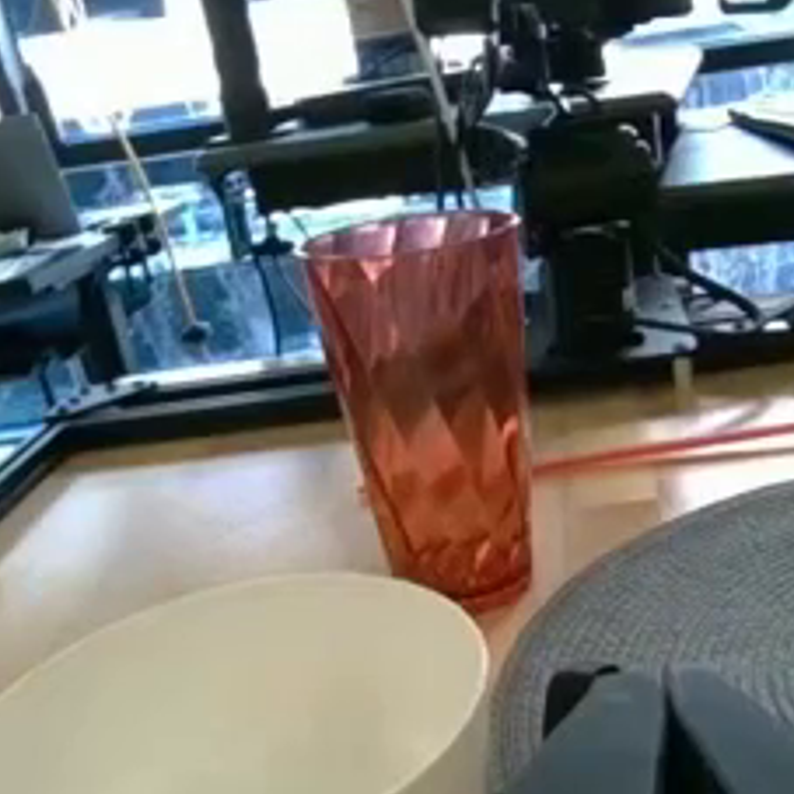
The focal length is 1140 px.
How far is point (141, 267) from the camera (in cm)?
245.8
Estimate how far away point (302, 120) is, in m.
1.172
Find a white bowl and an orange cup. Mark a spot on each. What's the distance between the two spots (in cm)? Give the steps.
White bowl: at (215, 781), depth ≈ 39.7 cm
Orange cup: at (410, 278), depth ≈ 44.8 cm
Gap across the image ≈ 19.8 cm
Depth gap = 44.8 − 39.7 = 5.1 cm
Straight-line distance = √(gap across the image² + depth gap²) = √(19.8² + 5.1²) = 20.4 cm
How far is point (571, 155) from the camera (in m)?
0.696
